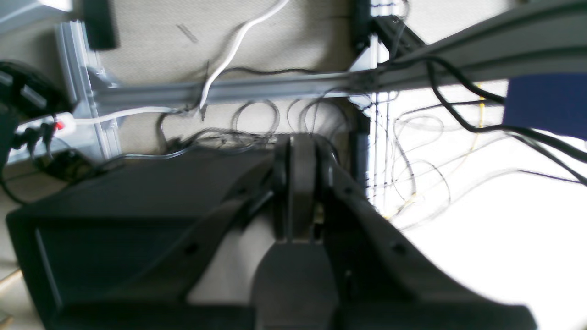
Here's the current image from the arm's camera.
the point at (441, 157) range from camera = 0.663 metres
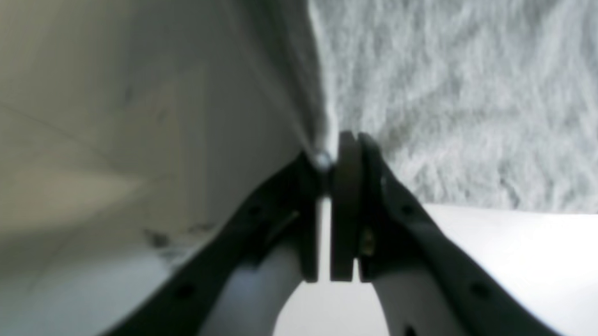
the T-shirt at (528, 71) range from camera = 0.120 metres
